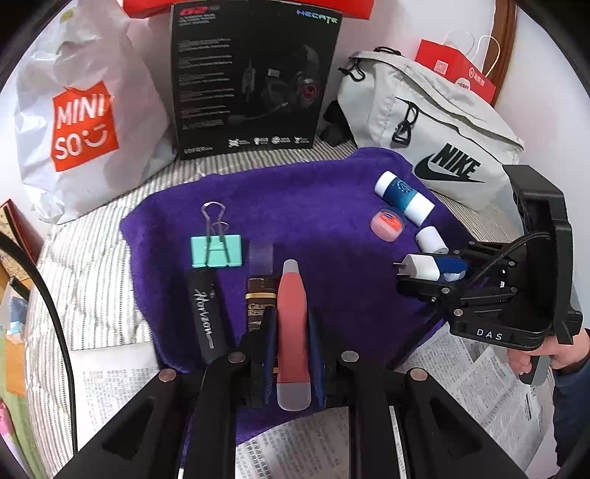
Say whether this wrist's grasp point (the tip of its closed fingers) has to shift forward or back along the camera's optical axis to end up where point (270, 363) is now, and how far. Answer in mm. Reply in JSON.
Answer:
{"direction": "back", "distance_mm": 51}

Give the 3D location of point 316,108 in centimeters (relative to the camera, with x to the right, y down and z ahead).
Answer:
(3.6, -21.6, 28.0)

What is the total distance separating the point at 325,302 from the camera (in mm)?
179

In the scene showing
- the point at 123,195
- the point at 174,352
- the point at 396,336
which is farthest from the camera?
the point at 123,195

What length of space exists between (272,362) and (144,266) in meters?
0.12

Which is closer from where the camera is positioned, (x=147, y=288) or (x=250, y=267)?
(x=147, y=288)

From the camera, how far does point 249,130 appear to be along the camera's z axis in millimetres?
280

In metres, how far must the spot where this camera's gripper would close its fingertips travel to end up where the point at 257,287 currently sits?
0.05

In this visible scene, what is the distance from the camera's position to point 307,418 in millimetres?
128

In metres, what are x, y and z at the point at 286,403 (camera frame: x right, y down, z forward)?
(-0.003, 0.072, 0.093)

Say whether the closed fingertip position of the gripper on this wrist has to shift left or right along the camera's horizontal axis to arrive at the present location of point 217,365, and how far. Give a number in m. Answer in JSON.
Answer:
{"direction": "left", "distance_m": 0.026}

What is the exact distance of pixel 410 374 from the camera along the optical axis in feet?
0.21

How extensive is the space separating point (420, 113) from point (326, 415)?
1.217ft

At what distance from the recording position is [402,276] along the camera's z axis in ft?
0.61

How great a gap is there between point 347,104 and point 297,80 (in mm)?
114

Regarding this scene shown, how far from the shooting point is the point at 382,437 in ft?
0.14

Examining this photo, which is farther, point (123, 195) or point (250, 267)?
point (123, 195)

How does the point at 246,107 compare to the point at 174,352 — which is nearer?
the point at 174,352

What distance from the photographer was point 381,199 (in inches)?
10.60

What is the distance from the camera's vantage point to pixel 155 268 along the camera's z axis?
146 millimetres

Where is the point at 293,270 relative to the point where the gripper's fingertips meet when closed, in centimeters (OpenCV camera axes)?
(0.1, -2.6, 0.4)

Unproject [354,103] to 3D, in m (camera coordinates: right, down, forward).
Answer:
(0.102, -0.247, 0.295)

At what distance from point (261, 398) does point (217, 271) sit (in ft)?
0.43

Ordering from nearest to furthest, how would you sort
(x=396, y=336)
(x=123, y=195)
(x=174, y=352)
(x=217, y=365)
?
(x=217, y=365) → (x=174, y=352) → (x=396, y=336) → (x=123, y=195)

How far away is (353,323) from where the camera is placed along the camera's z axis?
17.0 centimetres

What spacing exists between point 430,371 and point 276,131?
1.143 feet

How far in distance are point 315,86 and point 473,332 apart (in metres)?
0.33
